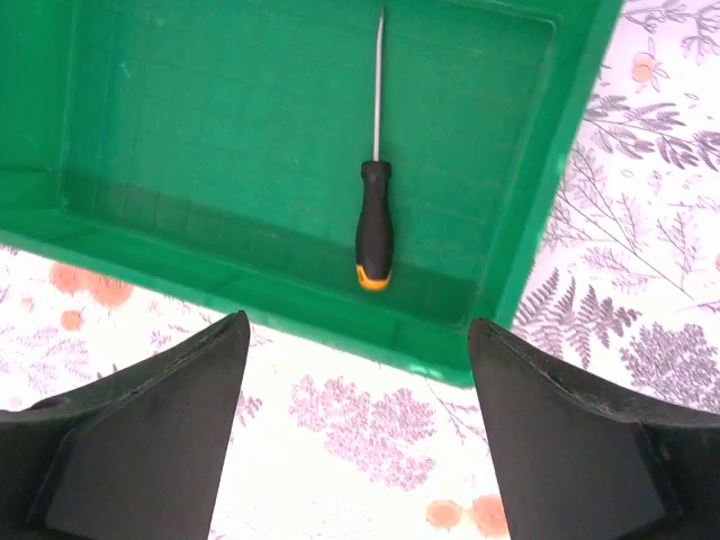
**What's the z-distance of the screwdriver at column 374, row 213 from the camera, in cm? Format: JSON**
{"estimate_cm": 29.5}

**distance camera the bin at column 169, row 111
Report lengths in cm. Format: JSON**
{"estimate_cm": 32.8}

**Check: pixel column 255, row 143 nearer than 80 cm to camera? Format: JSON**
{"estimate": true}

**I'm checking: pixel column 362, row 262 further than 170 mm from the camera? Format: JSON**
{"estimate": true}

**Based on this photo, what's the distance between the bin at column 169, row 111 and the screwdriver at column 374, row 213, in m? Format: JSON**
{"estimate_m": 0.174}

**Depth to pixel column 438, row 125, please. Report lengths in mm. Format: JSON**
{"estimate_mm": 297}

